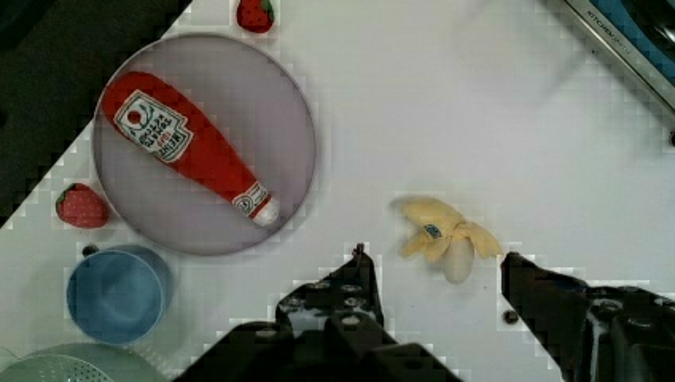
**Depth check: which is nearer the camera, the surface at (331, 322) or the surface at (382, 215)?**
The surface at (331, 322)

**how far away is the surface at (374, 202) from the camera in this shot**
Around 58.5 centimeters

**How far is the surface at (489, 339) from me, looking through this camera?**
Around 58.4 centimeters

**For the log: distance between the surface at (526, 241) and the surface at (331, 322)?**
Around 52.2 centimeters

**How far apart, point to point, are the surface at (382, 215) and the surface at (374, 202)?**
Around 1.8 centimeters

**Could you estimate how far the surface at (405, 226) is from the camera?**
Around 58.6 centimeters

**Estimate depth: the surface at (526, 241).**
Around 58.3 centimeters

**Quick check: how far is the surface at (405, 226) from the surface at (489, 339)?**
Around 16.7 centimeters

